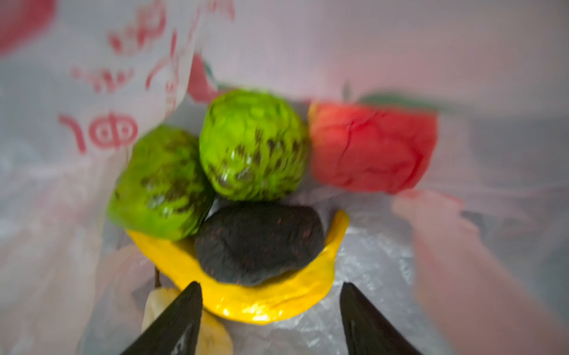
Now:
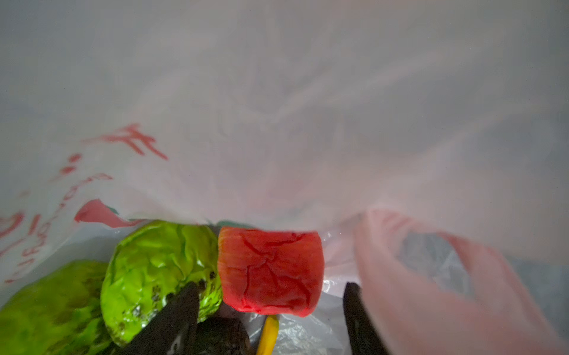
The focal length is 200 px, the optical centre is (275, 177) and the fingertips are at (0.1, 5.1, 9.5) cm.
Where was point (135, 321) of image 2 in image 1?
[237, 160]
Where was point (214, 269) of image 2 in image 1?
[305, 136]
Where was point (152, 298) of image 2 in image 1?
[254, 140]
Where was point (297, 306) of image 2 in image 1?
[402, 170]
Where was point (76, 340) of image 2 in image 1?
[180, 171]
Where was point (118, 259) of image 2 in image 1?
[216, 110]
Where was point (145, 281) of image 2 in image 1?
[247, 124]
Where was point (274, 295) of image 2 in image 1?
[376, 159]
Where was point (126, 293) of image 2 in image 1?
[230, 132]
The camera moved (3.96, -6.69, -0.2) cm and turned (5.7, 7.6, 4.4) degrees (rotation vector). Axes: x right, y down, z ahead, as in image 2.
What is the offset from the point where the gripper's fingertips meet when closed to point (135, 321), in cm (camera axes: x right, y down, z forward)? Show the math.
In image 1: (237, 160)
Lens distortion: small
Corrected for the turn = (237, 160) rotated by (-5.7, -7.6, -4.4) degrees = (208, 184)
Parallax in y = 184 - 321 = -137 px
Pixels from centre = 184 - 177 = 7 px
Depth = (focal length · move down - pixels from centre · move ahead) / parallax = (200 · (-6.69) - 7 · (-0.2)) / (-137) = (-1338 - (-1.4)) / (-137) = -1336.6 / (-137) = 9.8 cm
Right of the camera ≈ -6.8 cm
Down from the camera ≈ 6.6 cm
From the fingertips = (right, down, depth) - fingertips = (-6.8, 6.6, 9.8) - (0.1, 5.1, 9.5) = (-6.9, 1.5, 0.3) cm
Would the fingertips close on that exact spot? no
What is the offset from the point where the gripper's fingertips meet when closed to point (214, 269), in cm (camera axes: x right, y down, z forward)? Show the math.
In image 1: (305, 136)
Lens distortion: small
Corrected for the turn = (305, 136) rotated by (-5.7, -7.6, -4.4) degrees = (276, 156)
Parallax in y = 156 - 269 = -113 px
Pixels from centre = 156 - 177 = -21 px
Depth = (focal length · move down - pixels from centre · move ahead) / parallax = (200 · (-6.69) - (-21) · (-0.2)) / (-113) = (-1338 - 4.2) / (-113) = -1342.2 / (-113) = 11.9 cm
Right of the camera ≈ -3.6 cm
Down from the camera ≈ 5.1 cm
From the fingertips = (right, down, depth) - fingertips = (-3.6, 5.1, 11.9) - (0.1, 5.1, 9.5) = (-3.7, 0.0, 2.4) cm
Would the fingertips close on that exact spot? no
